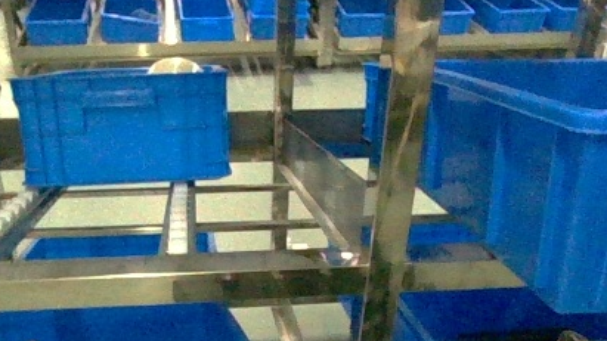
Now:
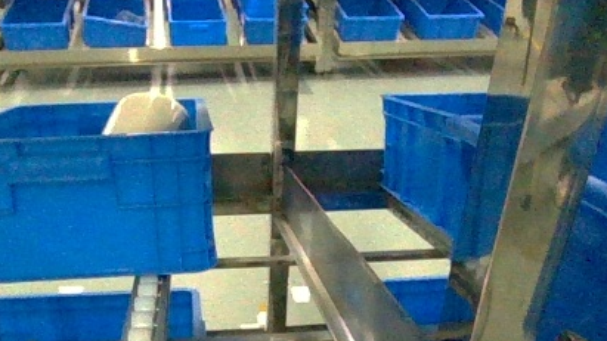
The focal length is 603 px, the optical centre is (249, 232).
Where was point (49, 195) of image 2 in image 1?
[110, 118]
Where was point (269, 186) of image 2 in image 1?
[271, 138]
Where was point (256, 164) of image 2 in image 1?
[261, 120]
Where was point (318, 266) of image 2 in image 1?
[307, 185]
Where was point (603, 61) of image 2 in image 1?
out of view
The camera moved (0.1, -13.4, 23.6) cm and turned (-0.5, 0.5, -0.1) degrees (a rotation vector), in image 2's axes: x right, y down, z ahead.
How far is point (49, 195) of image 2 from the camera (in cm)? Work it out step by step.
Same point in image 1: (110, 118)
Lens distortion: small
With the camera's turn undone = (110, 118) rotated by (0.5, -0.5, 0.1) degrees = (104, 112)
Parallax in y = 112 - 195 = -83 px
Pixels from centre = 112 - 232 = -120 px
Depth = (focal length · move down - pixels from centre · move ahead) / parallax = (603 · (-13.4) - (-120) · 23.6) / (-83) = (-8080.2 - (-2832)) / (-83) = -5248.2 / (-83) = 63.2 cm
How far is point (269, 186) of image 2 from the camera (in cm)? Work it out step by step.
Same point in image 1: (271, 138)
Lens distortion: small
With the camera's turn undone = (271, 138) rotated by (0.5, -0.5, 0.1) degrees = (266, 133)
Parallax in y = 133 - 186 = -53 px
Pixels from centre = 133 - 232 = -99 px
Depth = (focal length · move down - pixels from centre · move ahead) / parallax = (603 · (-13.4) - (-99) · 23.6) / (-53) = (-8080.2 - (-2336.4)) / (-53) = -5743.8 / (-53) = 108.4 cm
